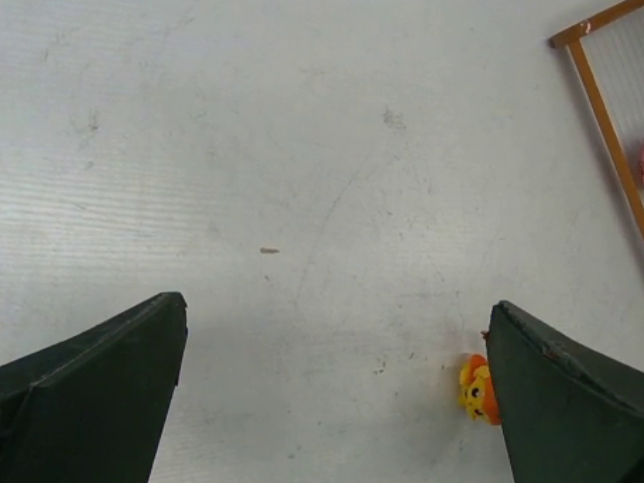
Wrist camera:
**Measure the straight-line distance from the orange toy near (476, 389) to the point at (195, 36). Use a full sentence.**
The real-world distance between the orange toy near (476, 389) and the point at (195, 36) is approximately 29.4 centimetres.

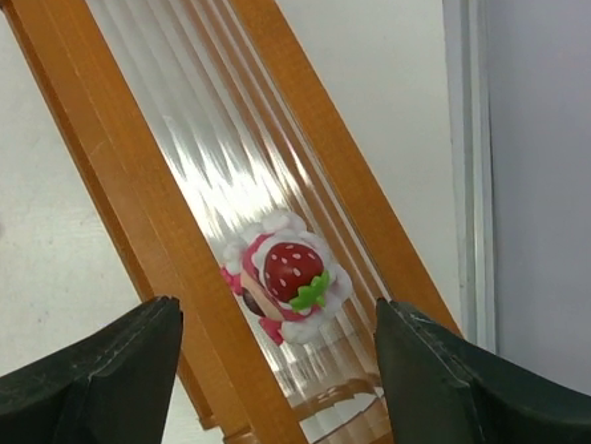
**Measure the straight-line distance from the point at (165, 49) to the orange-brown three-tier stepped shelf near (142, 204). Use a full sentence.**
The real-world distance between the point at (165, 49) and the orange-brown three-tier stepped shelf near (142, 204) is approximately 8.1 centimetres.

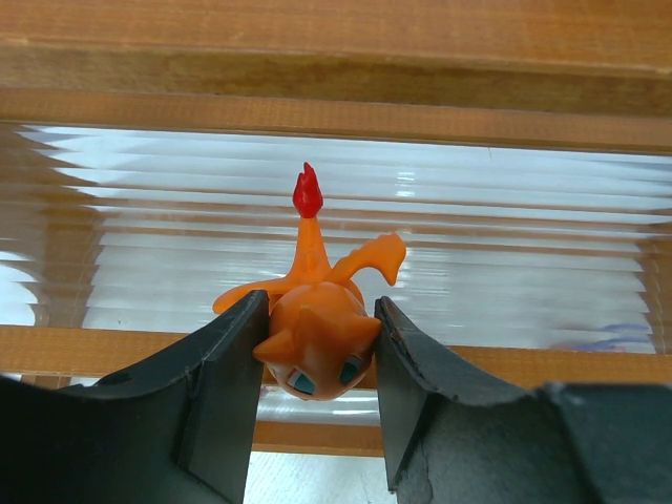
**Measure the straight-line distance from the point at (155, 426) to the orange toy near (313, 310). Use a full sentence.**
The real-world distance between the point at (155, 426) and the orange toy near (313, 310) is approximately 7.1 centimetres.

